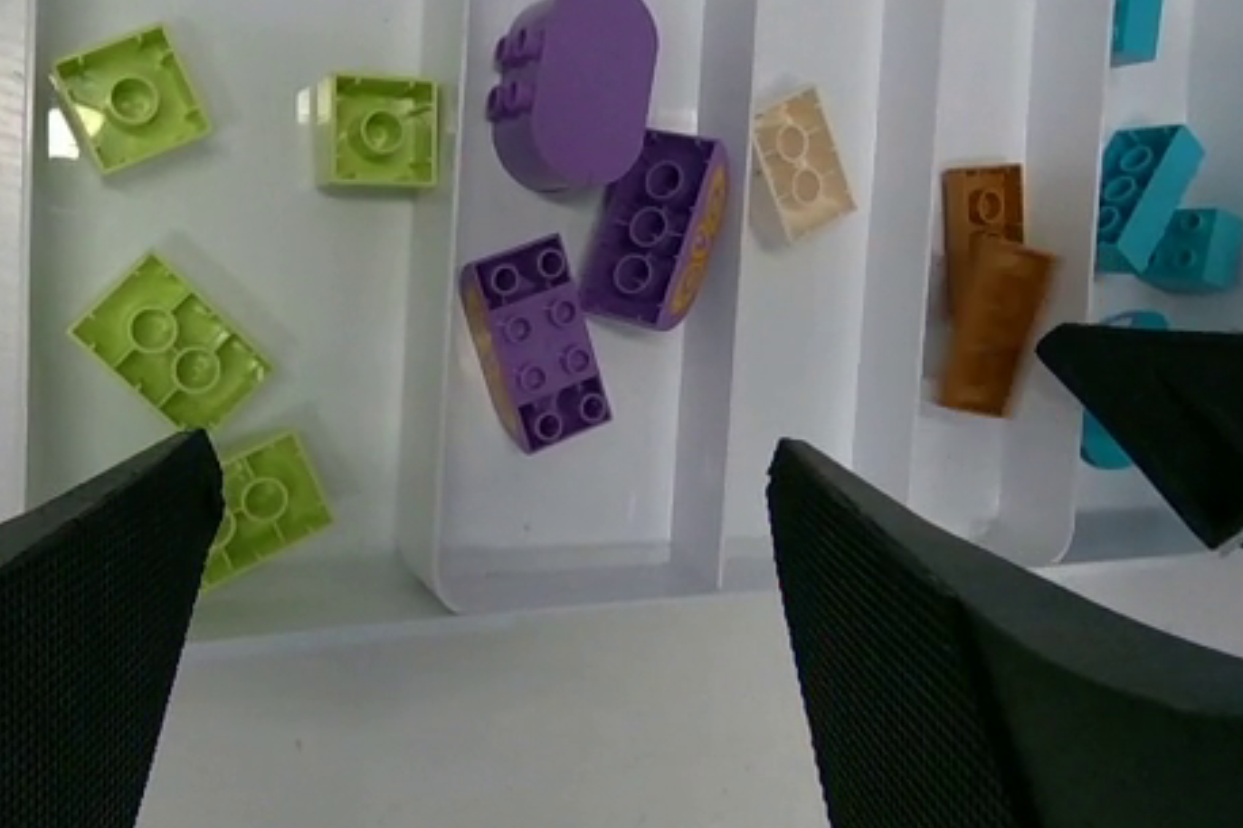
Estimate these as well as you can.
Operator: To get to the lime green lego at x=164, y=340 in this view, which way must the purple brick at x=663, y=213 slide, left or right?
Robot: left
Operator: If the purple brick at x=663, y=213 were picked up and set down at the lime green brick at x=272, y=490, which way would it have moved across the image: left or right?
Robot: left
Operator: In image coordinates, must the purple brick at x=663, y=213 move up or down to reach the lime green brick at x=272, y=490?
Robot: down
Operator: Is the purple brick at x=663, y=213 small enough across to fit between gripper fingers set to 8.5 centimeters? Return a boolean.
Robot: true
